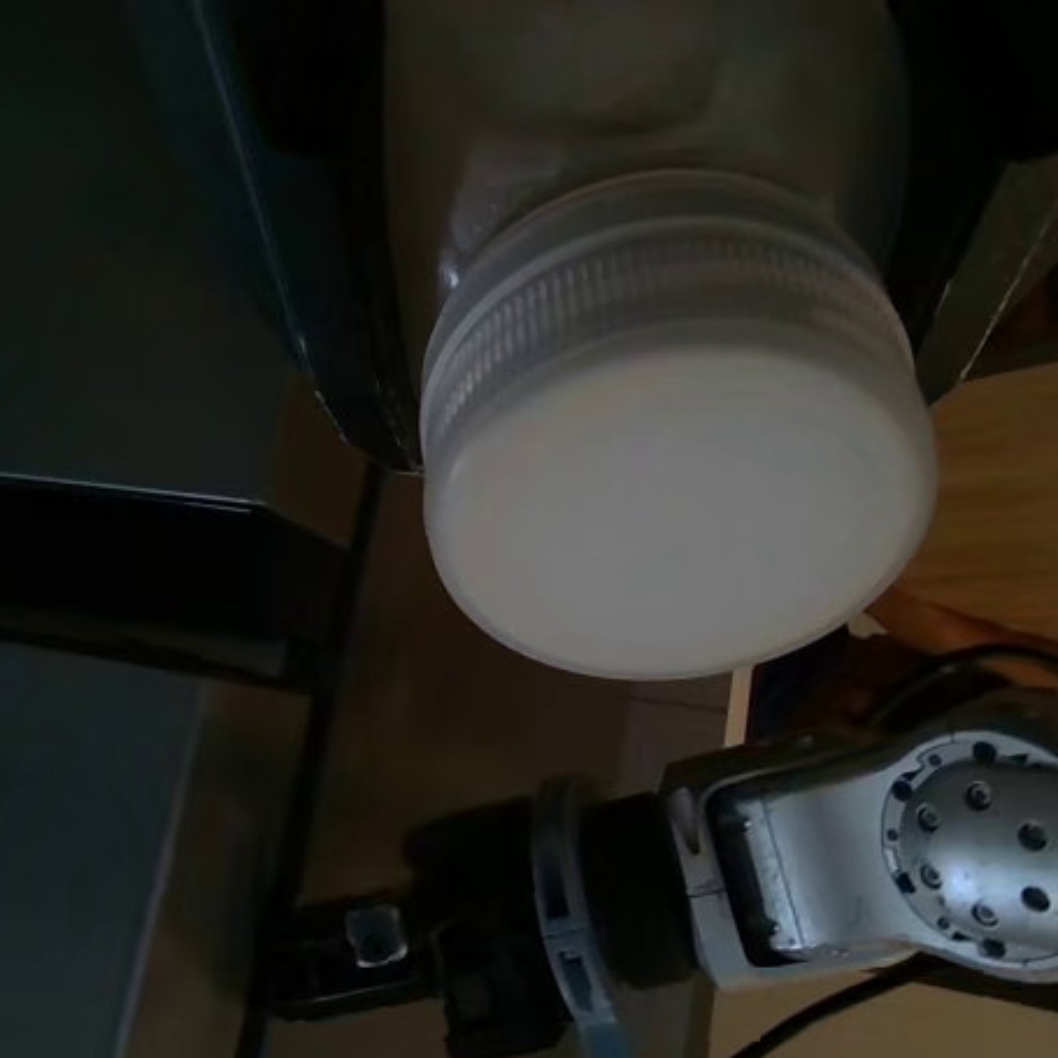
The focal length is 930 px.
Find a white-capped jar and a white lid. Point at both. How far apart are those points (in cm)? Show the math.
White-capped jar: pixel (642, 191), depth ≈ 6.3 cm
White lid: pixel (680, 447), depth ≈ 6.1 cm
Difference across the image ≈ 1.8 cm
Depth difference = 6.3 - 6.1 = 0.2 cm
Straight-line distance = √(difference across the image² + depth difference²) = √(1.8² + 0.2²) = 1.8 cm
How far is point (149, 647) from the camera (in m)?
0.257
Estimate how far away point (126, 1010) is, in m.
0.216
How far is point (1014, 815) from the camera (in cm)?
20.0
